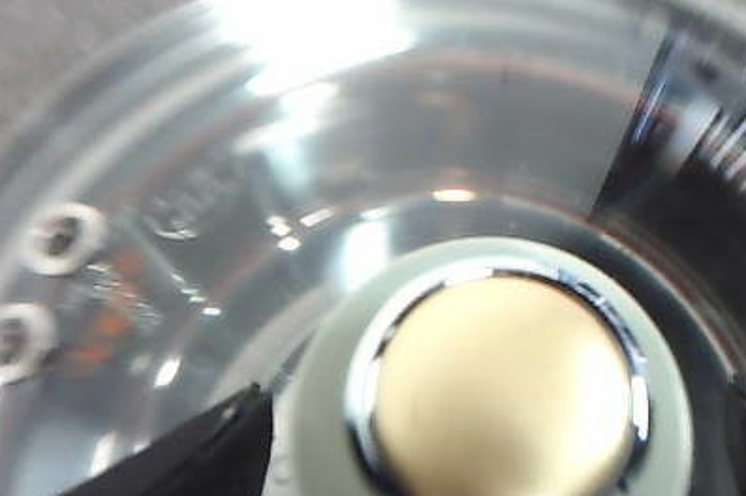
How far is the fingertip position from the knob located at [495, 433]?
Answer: 4 millimetres
